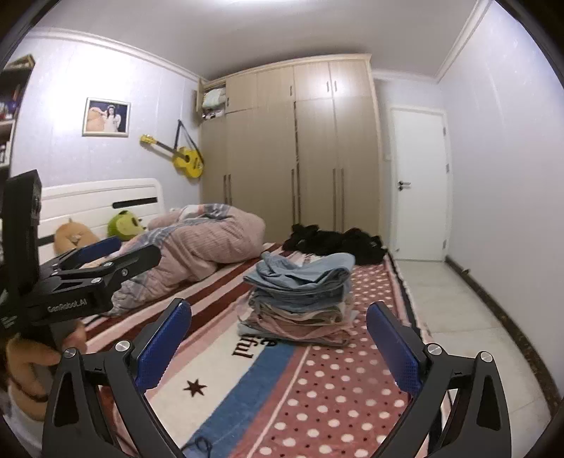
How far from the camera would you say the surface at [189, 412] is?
About 0.294 m.
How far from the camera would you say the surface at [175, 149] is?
About 2.125 m.
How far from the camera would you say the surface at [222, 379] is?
About 0.395 m.
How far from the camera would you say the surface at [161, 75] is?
About 1.690 m.
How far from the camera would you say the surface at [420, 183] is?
About 2.214 m.
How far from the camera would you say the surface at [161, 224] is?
About 1.202 m.
